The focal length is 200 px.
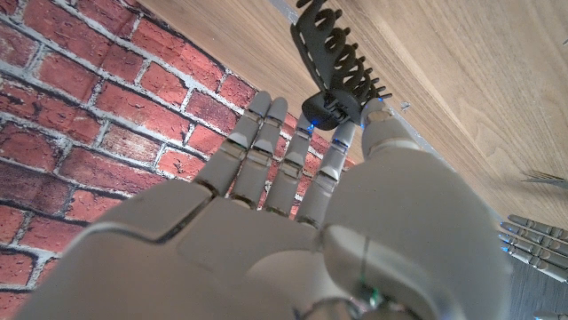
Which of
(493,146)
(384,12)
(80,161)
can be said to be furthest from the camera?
(80,161)

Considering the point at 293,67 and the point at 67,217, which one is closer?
the point at 293,67

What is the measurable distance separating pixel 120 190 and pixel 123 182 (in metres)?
0.018

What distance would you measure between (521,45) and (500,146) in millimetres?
189

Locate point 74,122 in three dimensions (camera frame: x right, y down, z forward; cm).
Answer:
(-42.5, -8.2, 39.2)

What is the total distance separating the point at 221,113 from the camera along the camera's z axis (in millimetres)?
510

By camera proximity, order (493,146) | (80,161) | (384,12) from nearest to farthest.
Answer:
1. (384,12)
2. (493,146)
3. (80,161)

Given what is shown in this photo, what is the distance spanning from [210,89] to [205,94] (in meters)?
0.018

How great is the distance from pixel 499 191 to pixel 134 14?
34.23 inches

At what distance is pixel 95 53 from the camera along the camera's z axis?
1.311 feet

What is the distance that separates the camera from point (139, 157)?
1.441ft

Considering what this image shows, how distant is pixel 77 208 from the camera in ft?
1.320

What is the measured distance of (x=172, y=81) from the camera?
1.452 feet

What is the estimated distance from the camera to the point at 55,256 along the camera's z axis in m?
0.399

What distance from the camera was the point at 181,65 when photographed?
44.5 cm

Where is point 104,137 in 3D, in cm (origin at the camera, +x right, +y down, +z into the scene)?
(-37.9, -5.6, 40.7)

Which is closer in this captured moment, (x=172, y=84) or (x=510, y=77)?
(x=510, y=77)

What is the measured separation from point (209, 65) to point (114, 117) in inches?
8.95

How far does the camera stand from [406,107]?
1.065 ft

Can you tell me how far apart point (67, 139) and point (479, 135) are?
2.431 ft

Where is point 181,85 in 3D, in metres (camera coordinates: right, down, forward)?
(-0.242, -0.171, 0.451)

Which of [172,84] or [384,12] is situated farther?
[172,84]

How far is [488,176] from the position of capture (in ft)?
1.317
